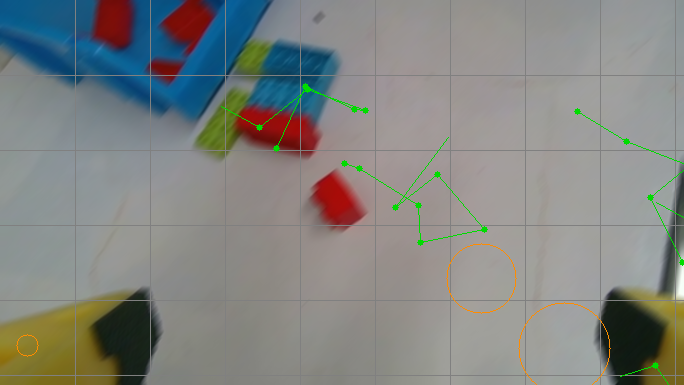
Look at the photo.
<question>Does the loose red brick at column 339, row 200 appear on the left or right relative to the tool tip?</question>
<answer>left</answer>
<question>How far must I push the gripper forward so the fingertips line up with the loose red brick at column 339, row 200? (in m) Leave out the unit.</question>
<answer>0.20</answer>
